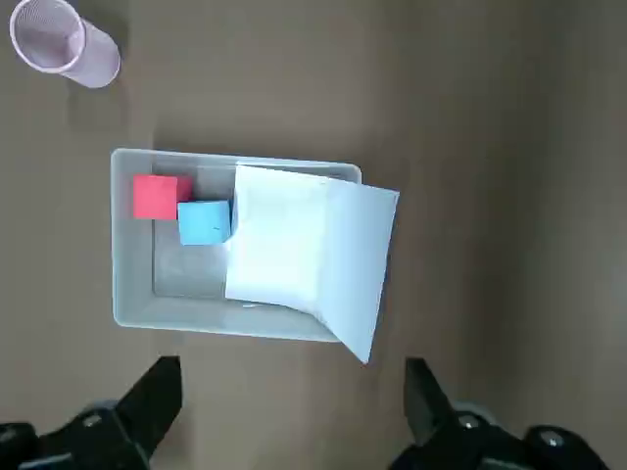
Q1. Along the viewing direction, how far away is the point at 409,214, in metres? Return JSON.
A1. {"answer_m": 0.596}

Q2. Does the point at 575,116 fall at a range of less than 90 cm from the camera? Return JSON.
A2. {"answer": true}

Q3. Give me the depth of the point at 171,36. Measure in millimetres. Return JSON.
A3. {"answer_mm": 558}

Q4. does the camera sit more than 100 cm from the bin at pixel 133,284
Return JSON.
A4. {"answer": false}

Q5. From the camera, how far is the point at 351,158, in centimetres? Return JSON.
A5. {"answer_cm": 58.4}

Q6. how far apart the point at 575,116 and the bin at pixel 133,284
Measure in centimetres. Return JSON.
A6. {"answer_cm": 70.7}

